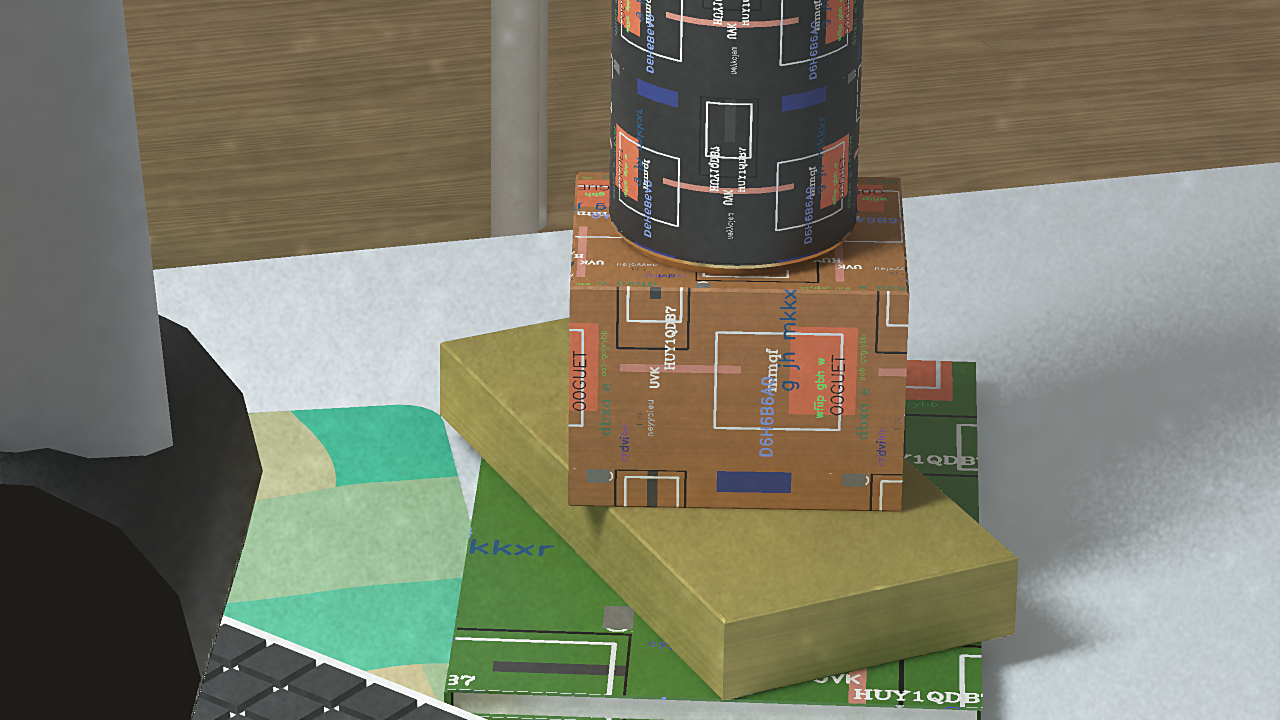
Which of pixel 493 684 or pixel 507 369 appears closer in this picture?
pixel 493 684

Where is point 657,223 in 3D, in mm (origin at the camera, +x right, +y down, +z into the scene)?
(5, -40, 1614)

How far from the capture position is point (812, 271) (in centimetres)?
162.0

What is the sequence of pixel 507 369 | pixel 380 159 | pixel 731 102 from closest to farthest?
1. pixel 731 102
2. pixel 507 369
3. pixel 380 159

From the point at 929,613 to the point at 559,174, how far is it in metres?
2.099

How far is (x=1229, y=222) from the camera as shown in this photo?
1921 mm

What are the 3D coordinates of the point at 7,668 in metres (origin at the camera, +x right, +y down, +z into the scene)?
(-0.145, 0.071, 1.259)

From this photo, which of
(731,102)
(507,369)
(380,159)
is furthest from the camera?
(380,159)

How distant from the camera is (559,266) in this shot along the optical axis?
188.1cm

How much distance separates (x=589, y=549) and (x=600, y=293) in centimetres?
9.2

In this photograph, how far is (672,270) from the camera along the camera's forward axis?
162.0cm

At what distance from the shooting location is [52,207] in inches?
48.50

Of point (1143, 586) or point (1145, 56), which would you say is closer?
point (1143, 586)

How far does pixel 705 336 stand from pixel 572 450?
0.055m

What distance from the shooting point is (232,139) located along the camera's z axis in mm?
3741

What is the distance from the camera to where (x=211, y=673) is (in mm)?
1589

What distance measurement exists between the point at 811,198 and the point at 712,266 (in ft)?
0.116

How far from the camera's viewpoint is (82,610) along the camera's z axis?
1251mm

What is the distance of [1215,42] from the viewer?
12.854ft

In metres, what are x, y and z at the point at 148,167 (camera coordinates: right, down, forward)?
(-0.331, -0.130, 3.697)

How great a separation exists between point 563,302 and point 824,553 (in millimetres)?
263

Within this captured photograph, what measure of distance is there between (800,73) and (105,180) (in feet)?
1.275
